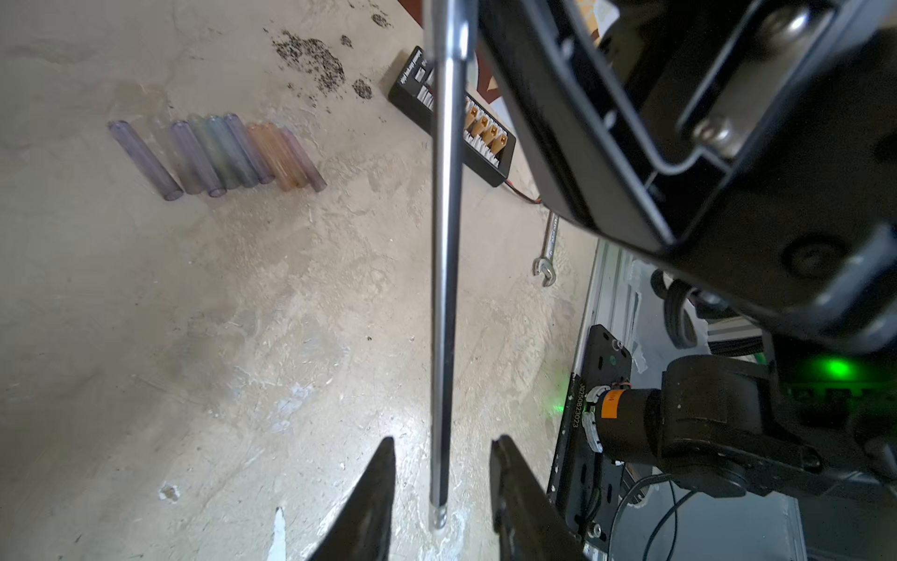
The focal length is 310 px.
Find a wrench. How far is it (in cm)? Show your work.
Pixel: (543, 267)
Endpoints: (543, 286), (546, 223)
Apparent span = √((546 - 543)² + (286 - 223)²) = 63 px
Actual span ≈ 7.9 cm
Depth = focal length × actual span / apparent span = 310 × 7.9 / 63 = 38.9 cm
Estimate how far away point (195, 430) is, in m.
0.167
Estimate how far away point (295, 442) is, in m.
0.190
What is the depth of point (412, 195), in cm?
28.8
